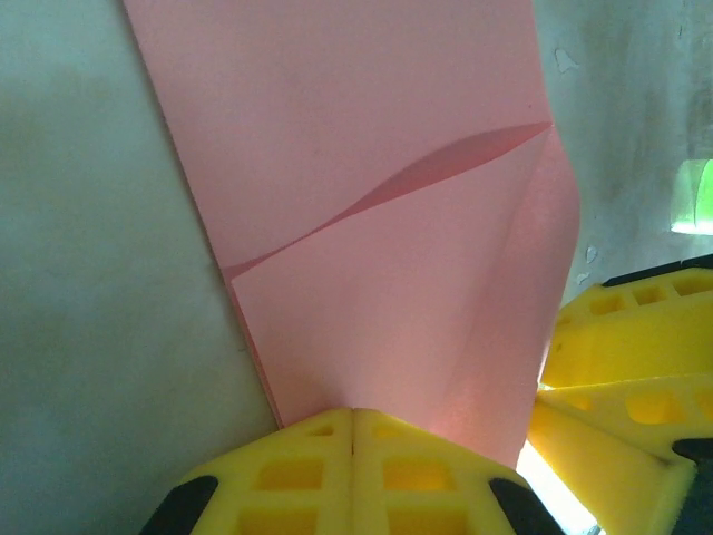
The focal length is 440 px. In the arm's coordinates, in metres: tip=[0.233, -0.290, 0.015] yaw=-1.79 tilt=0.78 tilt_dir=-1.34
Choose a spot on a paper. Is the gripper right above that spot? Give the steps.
Paper: pixel (360, 139)
Where the gripper would land: (346, 427)
Offset right in the image: about 0.002 m
Offset up in the image: about 0.061 m
Image right, in the arm's axes = (cos(yaw), sin(yaw)) = (cos(-1.79), sin(-1.79)) = (-0.217, -0.976)
Image up, in the arm's axes = (-sin(yaw), cos(yaw)) = (0.976, -0.217)
Move = offset right * image right + offset up * image up = 0.002 * (-0.217, -0.976) + 0.061 * (0.976, -0.217) = (0.059, -0.015) m
Goal = tip + move = (0.233, -0.290) + (0.059, -0.015) = (0.292, -0.305) m
Length of the move = sqrt(0.059^2 + (-0.015)^2) = 0.061 m
Lined up (within 0.02 m)? 0.061 >= 0.02, so no
